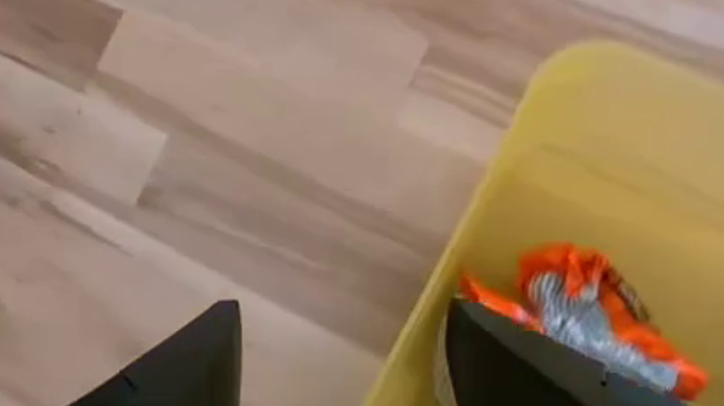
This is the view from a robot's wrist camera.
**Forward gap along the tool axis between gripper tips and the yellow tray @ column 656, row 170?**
11.3 cm

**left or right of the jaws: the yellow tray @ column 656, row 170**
right

